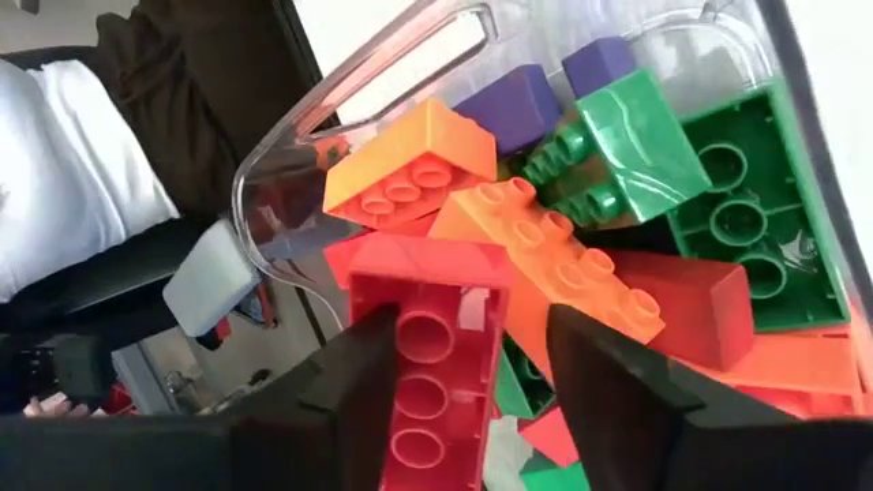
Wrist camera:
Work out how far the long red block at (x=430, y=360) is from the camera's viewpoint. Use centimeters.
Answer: 9.4 cm.
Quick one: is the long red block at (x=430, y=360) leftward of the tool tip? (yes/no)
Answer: Yes.
